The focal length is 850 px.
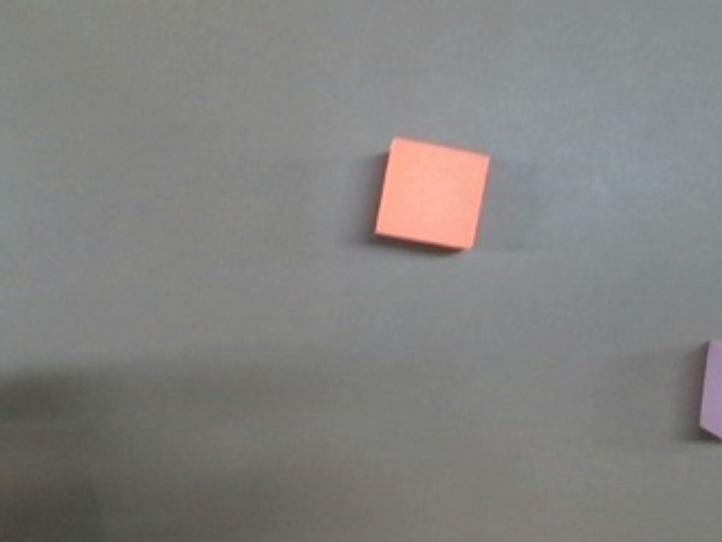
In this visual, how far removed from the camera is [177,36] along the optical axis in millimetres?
602

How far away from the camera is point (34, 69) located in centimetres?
60.7

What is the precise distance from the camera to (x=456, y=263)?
59.8 centimetres

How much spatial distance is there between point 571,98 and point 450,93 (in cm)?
8.3

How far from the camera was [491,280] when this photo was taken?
1.958ft

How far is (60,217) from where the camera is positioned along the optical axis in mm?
608

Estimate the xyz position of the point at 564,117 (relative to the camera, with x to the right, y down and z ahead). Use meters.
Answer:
(0.141, -0.105, 0.593)

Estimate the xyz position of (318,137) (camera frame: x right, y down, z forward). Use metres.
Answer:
(-0.029, -0.091, 0.600)

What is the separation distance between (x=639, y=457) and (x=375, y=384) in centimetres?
19.7

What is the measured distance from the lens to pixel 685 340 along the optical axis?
59.2 centimetres

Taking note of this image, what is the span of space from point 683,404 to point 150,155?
414mm

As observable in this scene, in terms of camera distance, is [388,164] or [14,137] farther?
[14,137]

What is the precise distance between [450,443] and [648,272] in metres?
0.185

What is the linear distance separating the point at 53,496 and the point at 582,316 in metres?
0.401

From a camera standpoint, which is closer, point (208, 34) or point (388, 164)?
point (388, 164)

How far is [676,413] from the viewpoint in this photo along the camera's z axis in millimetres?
593

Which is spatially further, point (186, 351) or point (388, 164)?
point (186, 351)

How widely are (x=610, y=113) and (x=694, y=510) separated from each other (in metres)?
0.289

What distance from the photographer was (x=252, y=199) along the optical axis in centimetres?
60.2

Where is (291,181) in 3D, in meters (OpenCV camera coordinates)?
(-0.048, -0.061, 0.601)

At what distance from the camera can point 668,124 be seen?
0.590 meters
